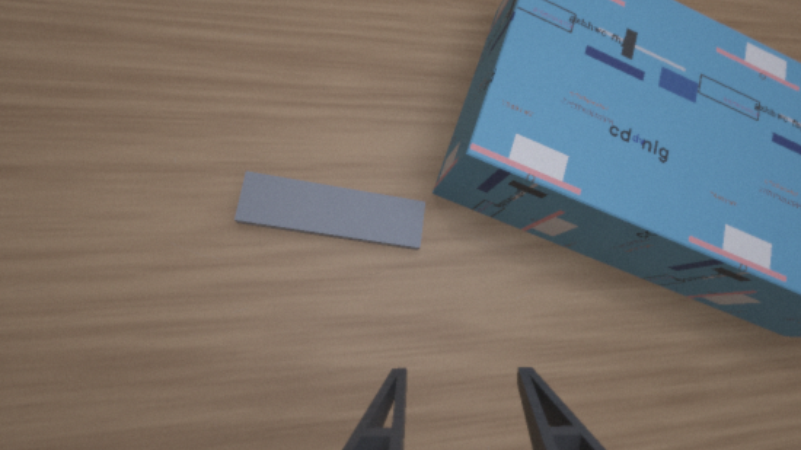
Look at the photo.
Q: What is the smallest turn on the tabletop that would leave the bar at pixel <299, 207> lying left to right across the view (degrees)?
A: approx. 7°
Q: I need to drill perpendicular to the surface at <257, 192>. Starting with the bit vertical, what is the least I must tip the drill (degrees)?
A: approx. 0°
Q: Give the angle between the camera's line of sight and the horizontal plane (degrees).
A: approx. 74°
